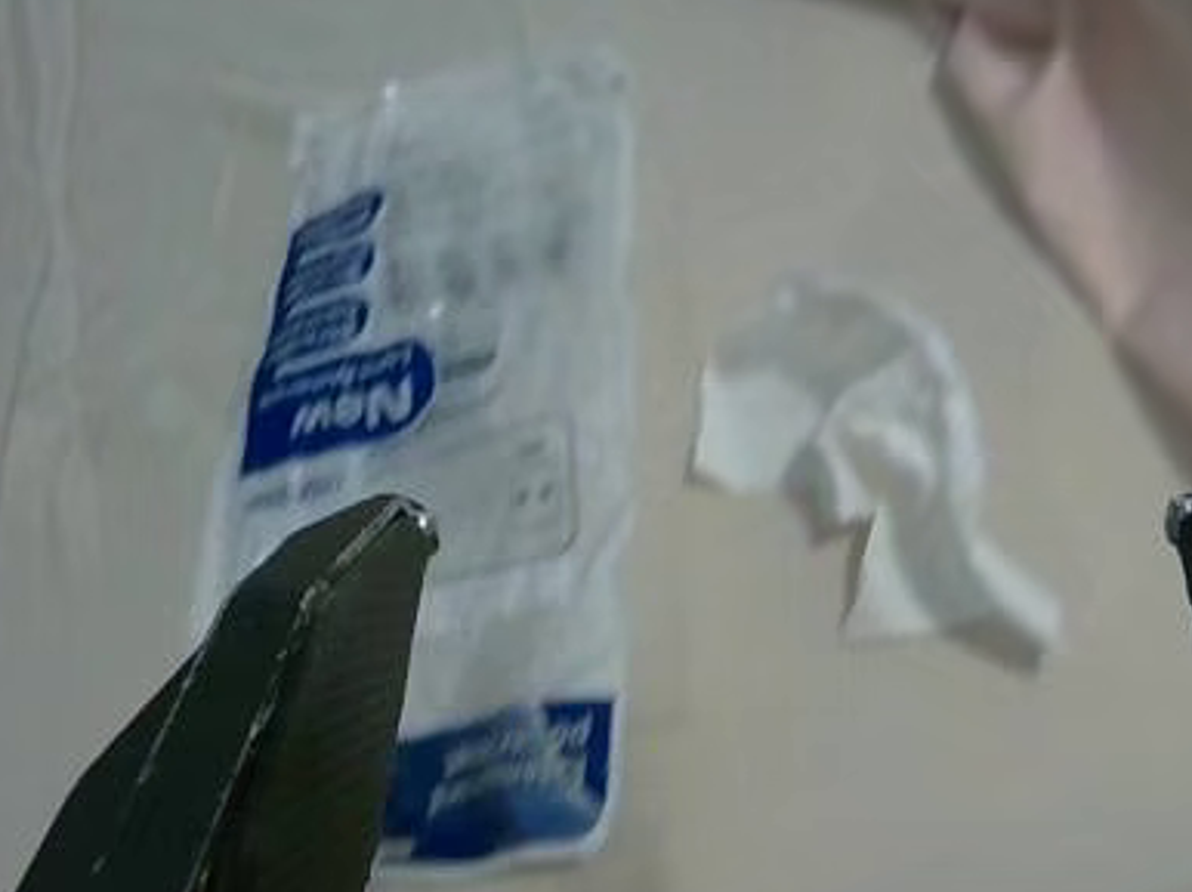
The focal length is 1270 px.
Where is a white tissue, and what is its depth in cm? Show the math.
Position in the image: (835, 399)
Edge pixels: (745, 325), (1046, 644)
Size in pixels = sqrt((1046 - 745)^2 + (644 - 325)^2) = 439 px
Physical size: about 14.6 cm
Distance from the camera = focal length * physical size / size in pixels = 1270 * 14.6 / 439 = 42.2 cm
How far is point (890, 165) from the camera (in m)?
0.46
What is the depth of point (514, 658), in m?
0.40
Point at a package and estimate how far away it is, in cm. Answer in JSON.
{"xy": [443, 368], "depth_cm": 46.1}
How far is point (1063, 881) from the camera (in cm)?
34.5
